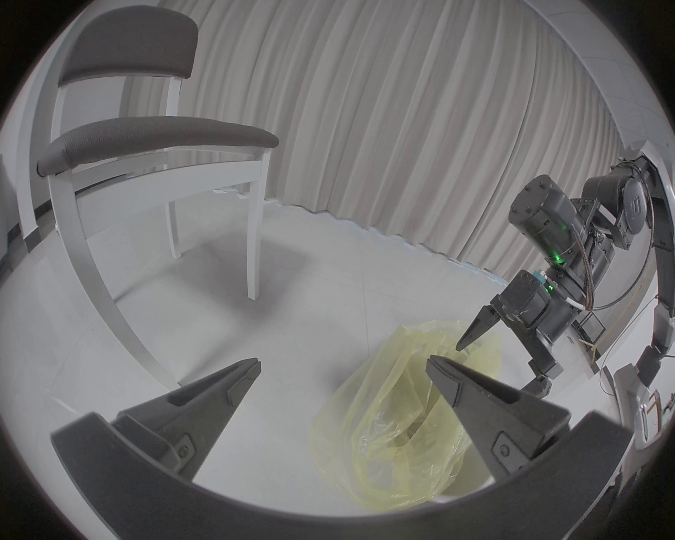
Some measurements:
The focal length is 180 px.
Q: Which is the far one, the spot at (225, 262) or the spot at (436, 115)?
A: The spot at (436, 115).
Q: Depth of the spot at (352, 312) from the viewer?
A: Around 598 millimeters.
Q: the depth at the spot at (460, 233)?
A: Around 1184 millimeters.
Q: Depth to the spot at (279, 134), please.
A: Around 951 millimeters.
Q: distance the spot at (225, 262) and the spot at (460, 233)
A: Around 1456 millimeters.
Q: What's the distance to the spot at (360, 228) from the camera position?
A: Around 1271 millimeters.
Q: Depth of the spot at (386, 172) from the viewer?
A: Around 1038 millimeters.
